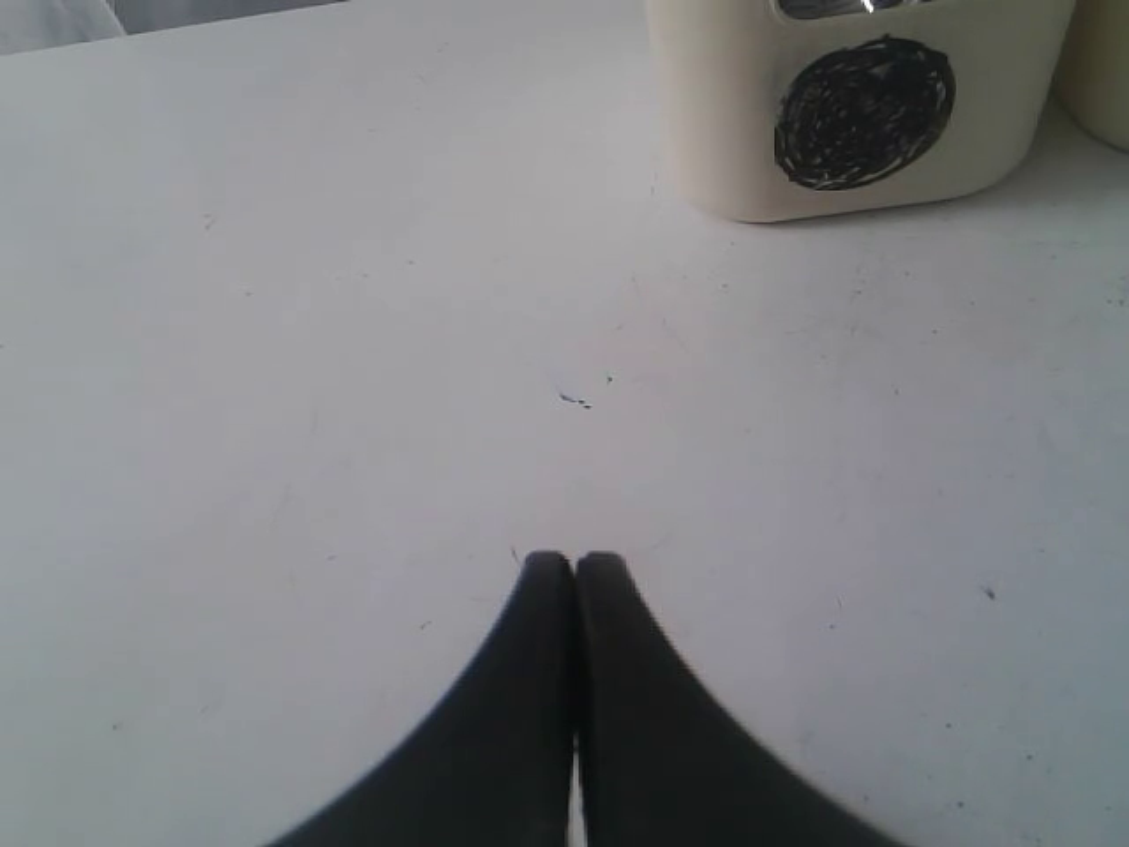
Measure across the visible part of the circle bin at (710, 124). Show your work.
Actual size ≈ 14.4 cm
Edge pixels: (671, 111), (1041, 111)
Size in pixels = 1041 - 671 = 370 px
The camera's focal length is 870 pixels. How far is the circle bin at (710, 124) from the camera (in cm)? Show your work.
Distance = focal length × actual size / size in pixels = 870 × 14.4 / 370 = 33.9 cm
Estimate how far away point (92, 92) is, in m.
0.604
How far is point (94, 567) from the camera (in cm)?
29.7
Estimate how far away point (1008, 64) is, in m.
0.318
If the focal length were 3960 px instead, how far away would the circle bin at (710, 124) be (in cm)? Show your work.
Distance = focal length × actual size / size in pixels = 3960 × 14.4 / 370 = 154.1 cm
